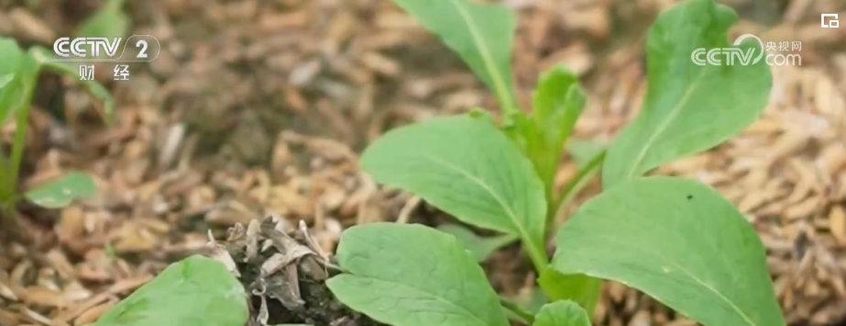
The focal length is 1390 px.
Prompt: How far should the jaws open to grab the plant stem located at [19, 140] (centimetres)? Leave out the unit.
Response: 0.4

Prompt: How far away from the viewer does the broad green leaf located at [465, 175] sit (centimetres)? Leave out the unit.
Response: 45.5

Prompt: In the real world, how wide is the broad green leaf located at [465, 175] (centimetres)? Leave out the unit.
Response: 3.2

